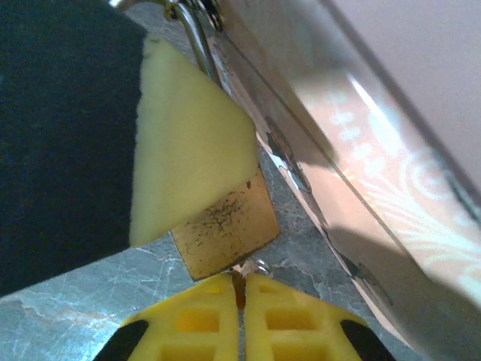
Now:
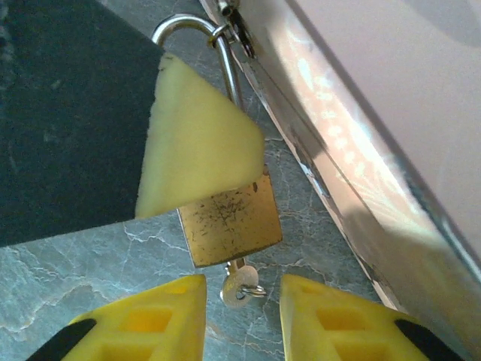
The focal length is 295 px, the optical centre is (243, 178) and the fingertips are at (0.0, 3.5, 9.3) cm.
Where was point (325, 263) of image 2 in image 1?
[313, 263]
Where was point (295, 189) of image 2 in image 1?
[280, 179]
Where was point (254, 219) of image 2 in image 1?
[251, 218]
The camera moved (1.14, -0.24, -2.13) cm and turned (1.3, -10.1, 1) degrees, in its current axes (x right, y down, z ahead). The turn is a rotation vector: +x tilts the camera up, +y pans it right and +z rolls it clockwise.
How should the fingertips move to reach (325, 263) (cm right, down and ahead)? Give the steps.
In image 1: (313, 263)
Lens distortion: small
Corrected for the turn = (313, 263) rotated by (-1.3, 10.1, -1) degrees = (373, 274)
Parallax in x = 373 - 325 = 48 px
Pixels from centre = 373 - 243 = 130 px
Depth = (focal length * move right - pixels from centre * move ahead) / parallax = (295 * 1.14 - 130 * (-2.13)) / 48 = (336.3 - (-276.9)) / 48 = 613.2 / 48 = 12.8 cm
Right of the camera = (x - centre x) * depth / focal length = (325 - 243) * 12.8 / 295 = 3.6 cm
Down from the camera = (y - centre y) * depth / focal length = (263 - 178) * 12.8 / 295 = 3.7 cm
From the fingertips = (right, down, depth) - fingertips = (3.6, 3.7, 12.8) - (0.0, 3.5, 9.3) = (3.6, 0.2, 3.5) cm
Is that point where the fingertips would close? no
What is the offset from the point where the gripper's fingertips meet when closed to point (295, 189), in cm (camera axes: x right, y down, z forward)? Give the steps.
In image 1: (280, 179)
Lens distortion: small
Corrected for the turn = (280, 179) rotated by (-1.3, 10.1, -1) degrees = (335, 185)
Parallax in x = 335 - 295 = 40 px
Pixels from centre = 335 - 243 = 92 px
Depth = (focal length * move right - pixels from centre * move ahead) / parallax = (295 * 1.14 - 92 * (-2.13)) / 40 = (336.3 - (-195.96)) / 40 = 532.26 / 40 = 13.3 cm
Right of the camera = (x - centre x) * depth / focal length = (295 - 243) * 13.3 / 295 = 2.3 cm
Down from the camera = (y - centre y) * depth / focal length = (189 - 178) * 13.3 / 295 = 0.5 cm
From the fingertips = (right, down, depth) - fingertips = (2.3, 0.5, 13.3) - (0.0, 3.5, 9.3) = (2.3, -3.0, 4.0) cm
Is that point where the fingertips would close? no
